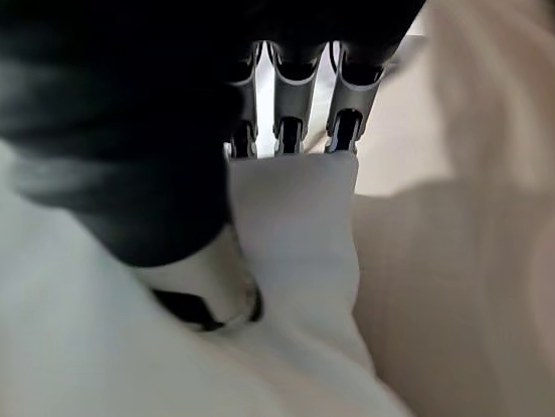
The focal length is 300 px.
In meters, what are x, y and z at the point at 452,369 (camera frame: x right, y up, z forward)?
(0.098, -0.089, 0.170)

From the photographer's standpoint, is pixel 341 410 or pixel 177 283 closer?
pixel 177 283

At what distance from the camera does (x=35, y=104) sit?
0.05 metres

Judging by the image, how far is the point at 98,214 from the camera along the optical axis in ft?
0.20

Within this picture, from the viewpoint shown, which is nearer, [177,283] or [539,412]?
[177,283]

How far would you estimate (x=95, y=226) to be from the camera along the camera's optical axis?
0.07 meters

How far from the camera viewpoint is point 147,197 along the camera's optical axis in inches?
2.39

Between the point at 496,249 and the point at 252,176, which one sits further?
the point at 496,249

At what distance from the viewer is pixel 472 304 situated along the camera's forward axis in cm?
18.3

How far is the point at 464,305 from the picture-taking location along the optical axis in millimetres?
183

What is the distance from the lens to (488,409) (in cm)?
16.3

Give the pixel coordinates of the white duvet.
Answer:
(298, 222)

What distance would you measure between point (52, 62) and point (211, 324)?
7.8 cm

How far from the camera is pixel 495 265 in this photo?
0.19 meters

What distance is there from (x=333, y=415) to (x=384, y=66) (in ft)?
0.42

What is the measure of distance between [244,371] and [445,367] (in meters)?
0.13

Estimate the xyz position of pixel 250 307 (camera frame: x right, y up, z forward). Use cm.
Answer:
(-0.9, -3.3, 9.9)
